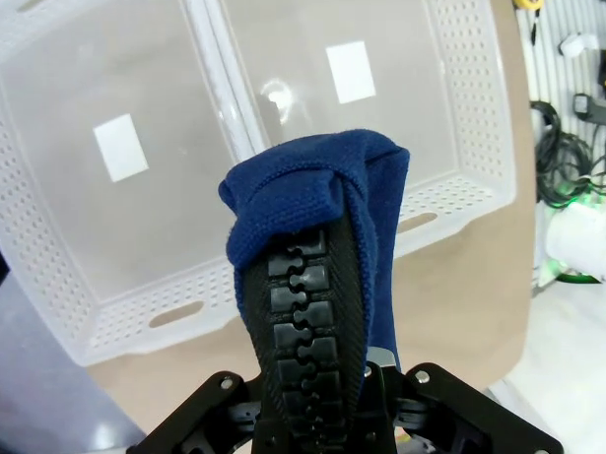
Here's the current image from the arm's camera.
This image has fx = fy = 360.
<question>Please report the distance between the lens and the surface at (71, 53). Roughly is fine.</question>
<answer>0.23 m</answer>
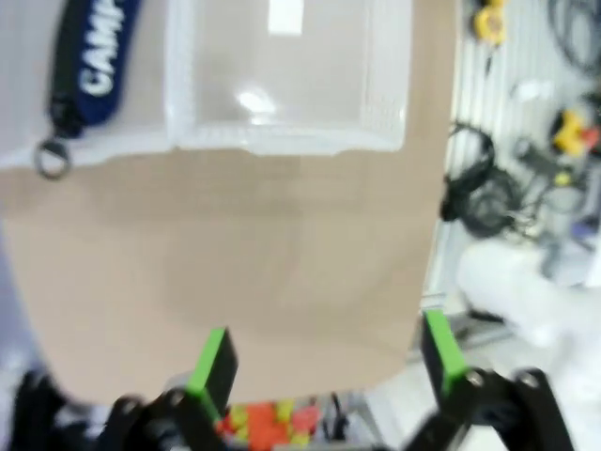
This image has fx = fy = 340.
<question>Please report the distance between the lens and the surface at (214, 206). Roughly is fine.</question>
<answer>0.38 m</answer>
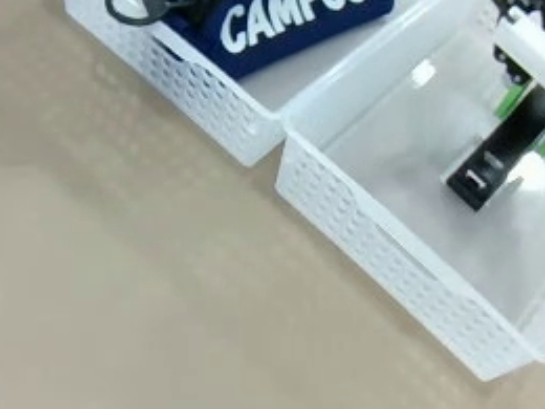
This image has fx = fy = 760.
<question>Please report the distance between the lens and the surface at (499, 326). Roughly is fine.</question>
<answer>0.43 m</answer>
